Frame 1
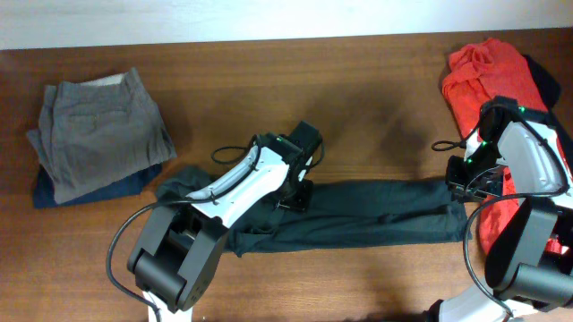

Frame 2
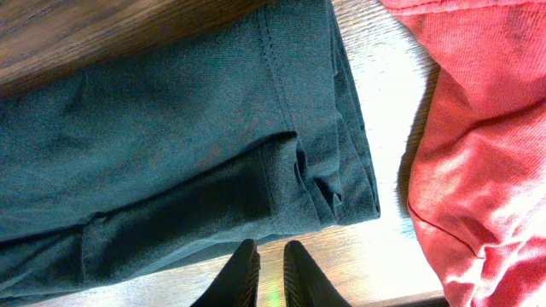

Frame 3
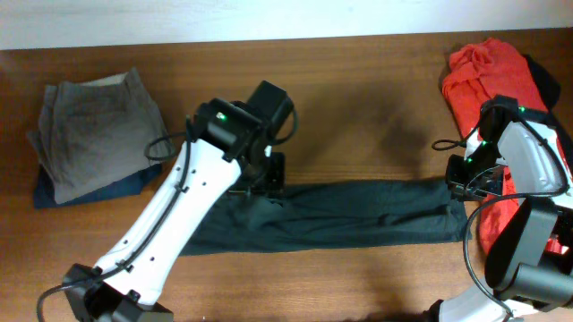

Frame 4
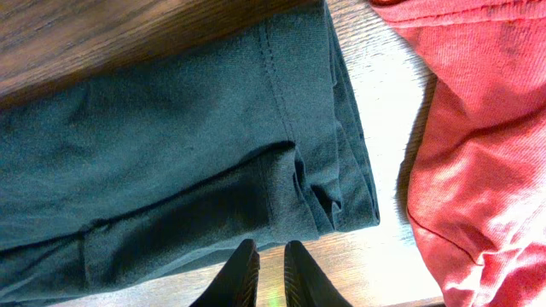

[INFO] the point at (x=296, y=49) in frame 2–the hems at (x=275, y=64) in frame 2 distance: 1.1 centimetres
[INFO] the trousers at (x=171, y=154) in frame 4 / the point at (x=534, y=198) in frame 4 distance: 17.3 centimetres
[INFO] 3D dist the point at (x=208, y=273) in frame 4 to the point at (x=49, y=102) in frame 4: 16.9 centimetres
